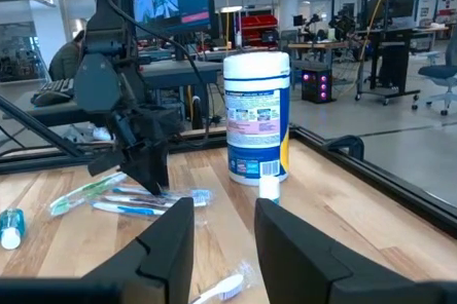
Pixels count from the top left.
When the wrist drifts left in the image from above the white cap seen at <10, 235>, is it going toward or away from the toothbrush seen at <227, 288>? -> away from
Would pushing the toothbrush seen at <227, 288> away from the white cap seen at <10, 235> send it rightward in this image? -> yes
